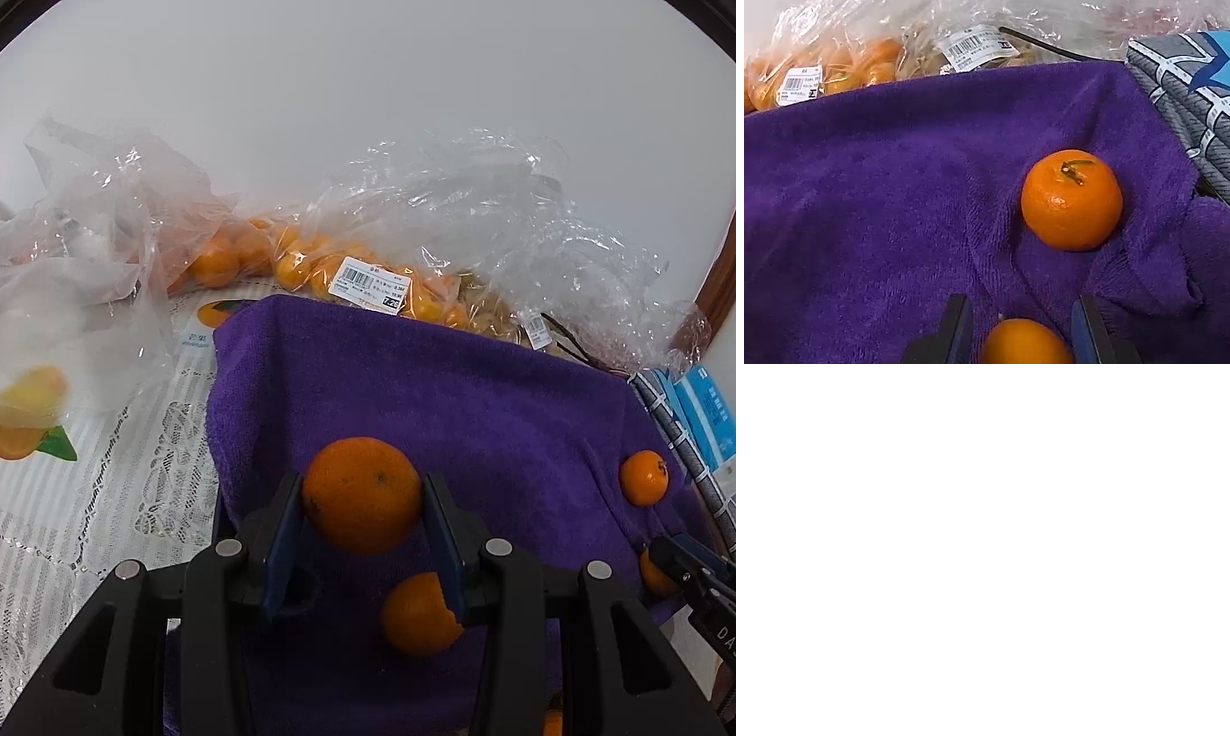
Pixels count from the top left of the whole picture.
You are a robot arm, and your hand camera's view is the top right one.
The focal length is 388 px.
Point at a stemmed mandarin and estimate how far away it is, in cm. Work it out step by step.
Location: (1072, 200)
Endpoints: (1021, 188), (1122, 213)
Size in the image = √((1122 − 1021)² + (213 − 188)²) = 104 px
True size ≈ 4.2 cm
Distance = focal length × true size ÷ size in the image = 388 × 4.2 ÷ 104 = 15.7 cm
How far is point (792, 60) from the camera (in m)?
0.300
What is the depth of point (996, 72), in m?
0.227
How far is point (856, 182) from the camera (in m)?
0.213
